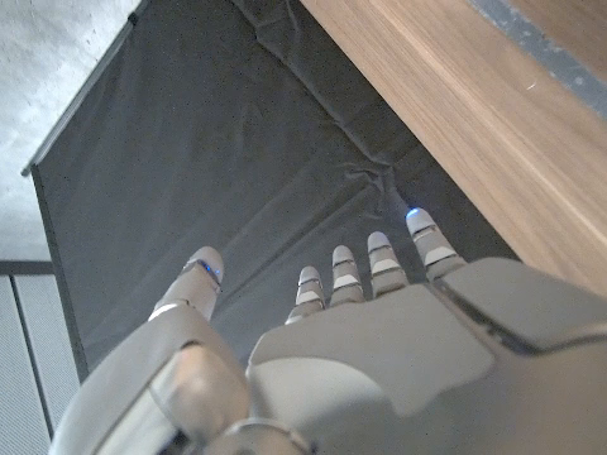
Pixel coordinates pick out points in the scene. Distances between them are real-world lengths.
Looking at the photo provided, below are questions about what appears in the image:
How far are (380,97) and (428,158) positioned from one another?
128 millimetres

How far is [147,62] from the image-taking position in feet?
2.337

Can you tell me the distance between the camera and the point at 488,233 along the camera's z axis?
1.404ft

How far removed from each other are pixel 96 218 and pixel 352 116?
0.666 metres

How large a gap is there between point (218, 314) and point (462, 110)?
472 mm

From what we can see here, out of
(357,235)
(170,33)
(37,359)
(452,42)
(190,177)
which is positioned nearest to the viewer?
(452,42)

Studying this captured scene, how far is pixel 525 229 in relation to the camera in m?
0.356

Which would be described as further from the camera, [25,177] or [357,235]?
[25,177]

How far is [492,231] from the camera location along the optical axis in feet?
1.403

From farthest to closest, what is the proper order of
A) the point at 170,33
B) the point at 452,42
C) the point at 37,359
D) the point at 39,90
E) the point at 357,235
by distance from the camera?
the point at 37,359, the point at 39,90, the point at 170,33, the point at 357,235, the point at 452,42

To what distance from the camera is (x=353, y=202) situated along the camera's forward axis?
481mm

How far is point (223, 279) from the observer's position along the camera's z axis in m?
0.532

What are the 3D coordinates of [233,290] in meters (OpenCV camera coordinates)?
(-0.135, 0.110, 0.521)

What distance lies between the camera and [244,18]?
627mm

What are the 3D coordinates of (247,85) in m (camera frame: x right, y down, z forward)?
(-0.122, -0.276, 0.594)

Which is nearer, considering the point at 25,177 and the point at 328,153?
the point at 328,153

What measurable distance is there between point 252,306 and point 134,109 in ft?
1.894

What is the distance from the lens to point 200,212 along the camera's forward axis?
577 mm

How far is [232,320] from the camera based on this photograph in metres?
0.512

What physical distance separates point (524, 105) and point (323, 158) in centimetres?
30.3

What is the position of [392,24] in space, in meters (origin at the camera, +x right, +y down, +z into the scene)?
(0.099, -0.210, 0.335)

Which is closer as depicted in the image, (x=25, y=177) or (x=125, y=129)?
(x=125, y=129)

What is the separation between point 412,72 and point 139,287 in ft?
2.056
